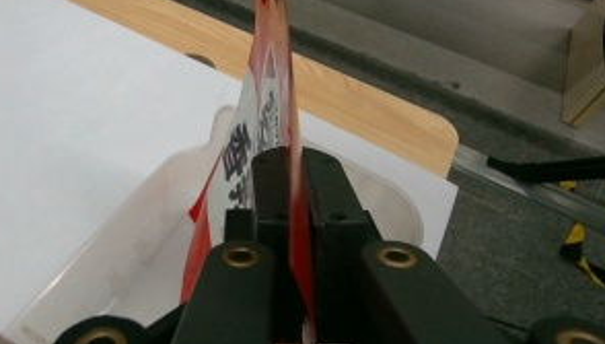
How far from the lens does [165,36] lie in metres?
0.436

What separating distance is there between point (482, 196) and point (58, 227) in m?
1.122

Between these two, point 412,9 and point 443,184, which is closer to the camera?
point 443,184

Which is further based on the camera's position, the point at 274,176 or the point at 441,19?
the point at 441,19

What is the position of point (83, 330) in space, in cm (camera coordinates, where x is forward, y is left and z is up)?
(5.8, 3.0, -2.2)

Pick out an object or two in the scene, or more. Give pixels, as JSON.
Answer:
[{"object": "packet", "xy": [270, 116]}]

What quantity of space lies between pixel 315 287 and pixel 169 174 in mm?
198

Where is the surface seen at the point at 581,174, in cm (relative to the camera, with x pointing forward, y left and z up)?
(111.7, -64.5, -0.3)

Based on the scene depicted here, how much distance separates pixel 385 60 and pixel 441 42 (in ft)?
0.808

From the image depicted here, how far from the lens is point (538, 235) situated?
1170 mm

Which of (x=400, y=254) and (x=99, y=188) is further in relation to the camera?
(x=99, y=188)

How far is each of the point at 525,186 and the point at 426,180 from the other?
0.972 metres

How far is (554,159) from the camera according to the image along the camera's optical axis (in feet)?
4.267

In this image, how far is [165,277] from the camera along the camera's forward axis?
10.60 inches

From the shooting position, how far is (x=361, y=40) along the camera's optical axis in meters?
1.482

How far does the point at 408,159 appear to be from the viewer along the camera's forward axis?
1.282 feet

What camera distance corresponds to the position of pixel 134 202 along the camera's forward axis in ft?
0.783

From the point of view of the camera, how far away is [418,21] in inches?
63.02
